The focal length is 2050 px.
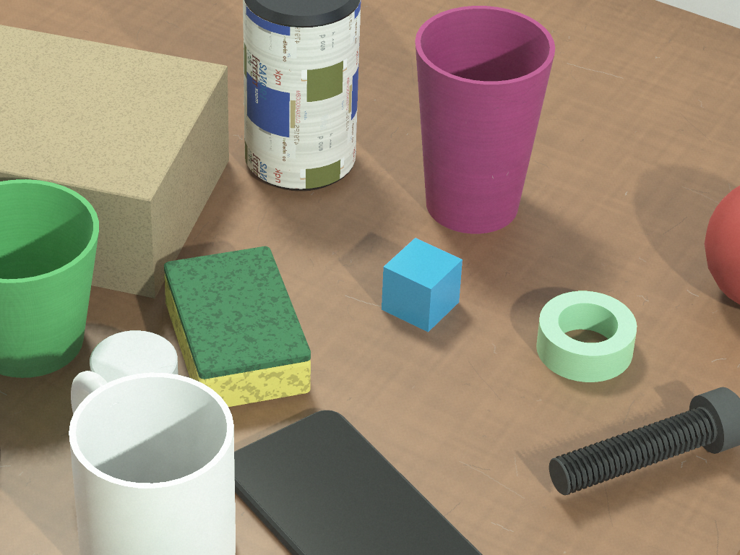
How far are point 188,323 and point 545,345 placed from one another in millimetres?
189

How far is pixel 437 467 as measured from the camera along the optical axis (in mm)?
1034

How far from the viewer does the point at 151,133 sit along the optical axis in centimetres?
112.5

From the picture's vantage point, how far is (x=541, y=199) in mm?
1204

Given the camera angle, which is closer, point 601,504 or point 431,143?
point 601,504

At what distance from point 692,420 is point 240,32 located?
1.473 ft

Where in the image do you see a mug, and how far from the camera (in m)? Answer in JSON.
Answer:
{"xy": [152, 449], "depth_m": 0.990}

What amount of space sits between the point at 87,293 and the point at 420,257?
0.18 meters

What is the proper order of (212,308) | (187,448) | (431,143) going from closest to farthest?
(187,448), (212,308), (431,143)

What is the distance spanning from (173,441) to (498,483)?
16.6cm

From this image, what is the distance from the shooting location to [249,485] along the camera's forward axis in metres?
1.01

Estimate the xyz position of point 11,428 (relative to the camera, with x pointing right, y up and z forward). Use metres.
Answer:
(-0.183, -0.077, 1.046)

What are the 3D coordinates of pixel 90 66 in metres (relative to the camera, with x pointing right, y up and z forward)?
(-0.160, 0.121, 1.172)

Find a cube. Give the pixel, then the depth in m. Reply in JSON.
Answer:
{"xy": [421, 284], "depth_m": 1.095}

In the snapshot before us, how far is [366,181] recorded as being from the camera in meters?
1.21

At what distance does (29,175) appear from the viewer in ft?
3.58

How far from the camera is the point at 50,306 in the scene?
1.04 metres

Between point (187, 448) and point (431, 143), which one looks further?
point (431, 143)

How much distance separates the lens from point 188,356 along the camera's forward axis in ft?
3.51
